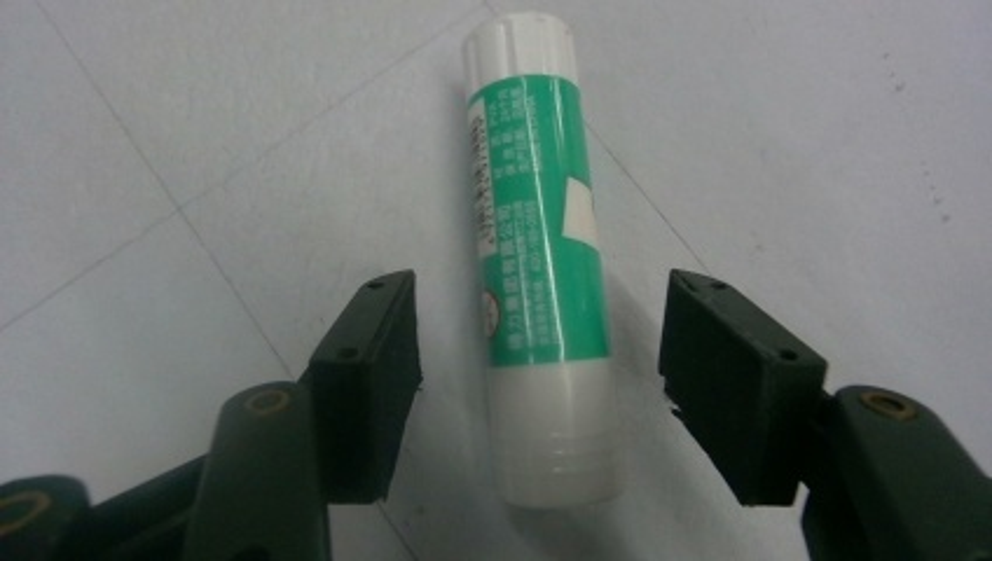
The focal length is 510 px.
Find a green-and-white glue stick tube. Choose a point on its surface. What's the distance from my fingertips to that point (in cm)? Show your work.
Where the fingertips would meet: at (535, 309), depth ≈ 11.2 cm
Green-and-white glue stick tube: at (553, 393), depth ≈ 9.5 cm
Forward = object depth - fingertip depth = 9.5 - 11.2 = -1.7 cm
Right of the fingertips ≈ 0.2 cm
Down from the fingertips ≈ 1.5 cm
Distance = √(forward² + right² + down²) = √((-1.7)² + 0.2² + 1.5²) = 2.3 cm
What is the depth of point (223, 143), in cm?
12.6
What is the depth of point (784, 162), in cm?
12.7
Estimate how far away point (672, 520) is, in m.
0.116
